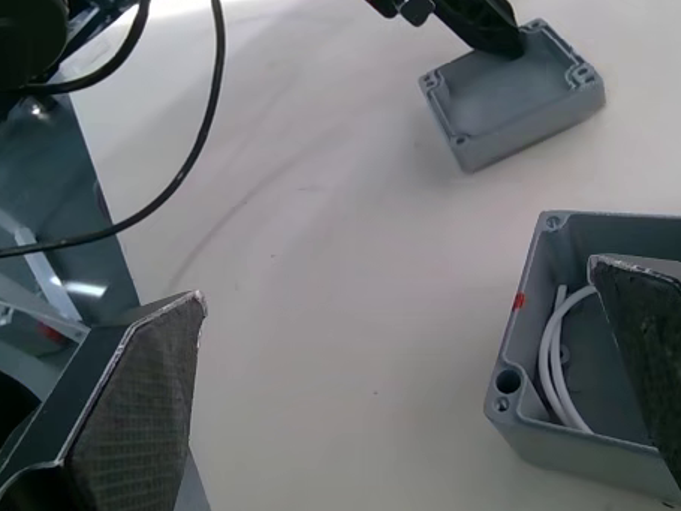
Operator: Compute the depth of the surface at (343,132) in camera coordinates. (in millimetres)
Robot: 373 mm
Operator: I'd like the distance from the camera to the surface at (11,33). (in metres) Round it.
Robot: 0.26 m
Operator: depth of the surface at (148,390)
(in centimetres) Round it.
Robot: 8 cm
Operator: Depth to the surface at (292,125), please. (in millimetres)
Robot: 405 mm
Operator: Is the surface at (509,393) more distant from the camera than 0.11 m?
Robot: yep
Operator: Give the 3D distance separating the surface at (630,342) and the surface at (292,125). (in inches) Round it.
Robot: 13 in
